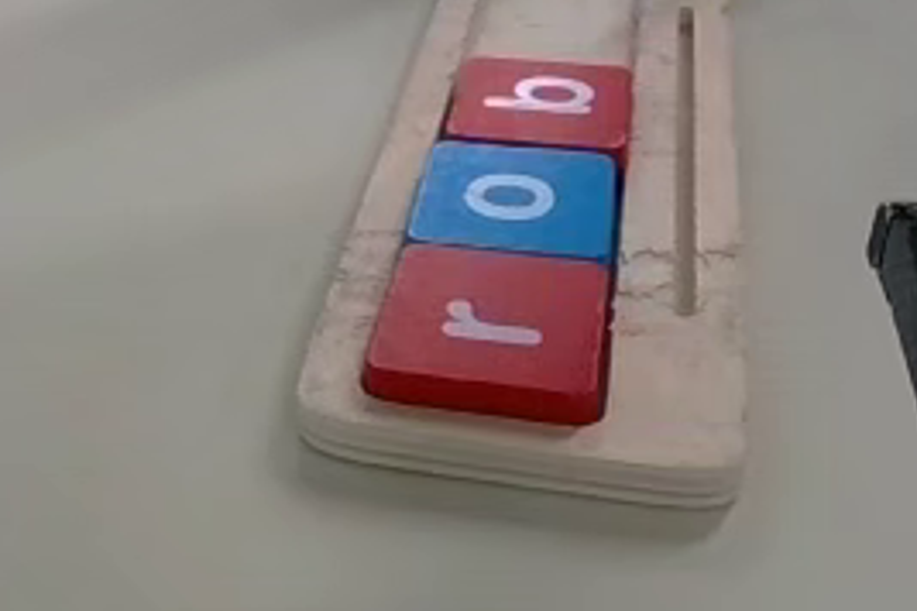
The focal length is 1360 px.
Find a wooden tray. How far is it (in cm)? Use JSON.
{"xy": [647, 12], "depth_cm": 30.0}
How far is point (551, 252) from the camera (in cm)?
20.7
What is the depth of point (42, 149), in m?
0.262
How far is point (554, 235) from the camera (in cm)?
21.1
